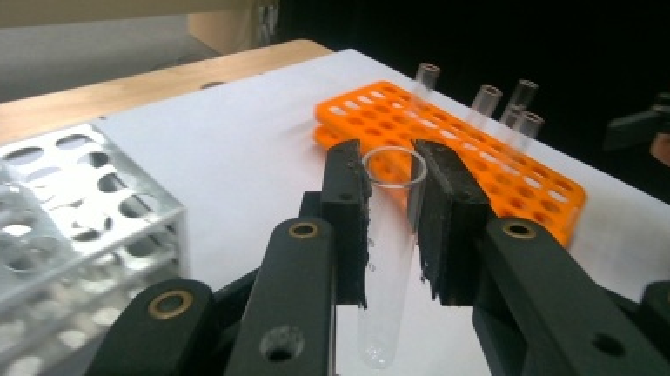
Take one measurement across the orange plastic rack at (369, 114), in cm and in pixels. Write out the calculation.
Actual size ≈ 25.2 cm
Edges: (323, 101), (581, 206)
Size in pixels = √((581 − 323)² + (206 − 101)²) = 279 px
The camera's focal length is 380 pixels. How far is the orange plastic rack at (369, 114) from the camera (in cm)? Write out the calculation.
Depth = focal length × actual size ÷ size in pixels = 380 × 25.2 ÷ 279 = 34.3 cm
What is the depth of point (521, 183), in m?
0.33
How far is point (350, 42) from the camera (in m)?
1.43
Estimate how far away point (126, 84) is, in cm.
45.7
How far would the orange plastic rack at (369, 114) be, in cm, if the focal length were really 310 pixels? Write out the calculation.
Depth = focal length × actual size ÷ size in pixels = 310 × 25.2 ÷ 279 = 28.0 cm
